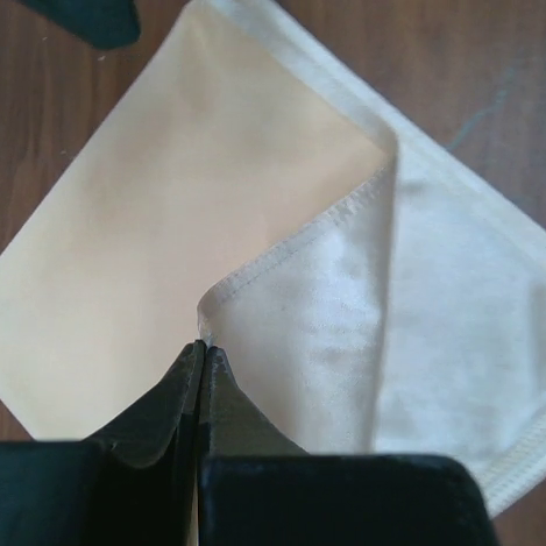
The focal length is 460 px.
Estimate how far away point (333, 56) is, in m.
0.200
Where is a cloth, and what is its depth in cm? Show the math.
Location: (392, 311)
Edges: (80, 157), (498, 511)
Span in the image = √((498 - 80)² + (511 - 157)²) = 548 px
Physical span ≈ 25.5 cm
Distance = focal length × physical span / span in the image = 460 × 25.5 / 548 = 21.4 cm
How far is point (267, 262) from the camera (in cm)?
20.4
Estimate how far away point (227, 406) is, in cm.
9.3
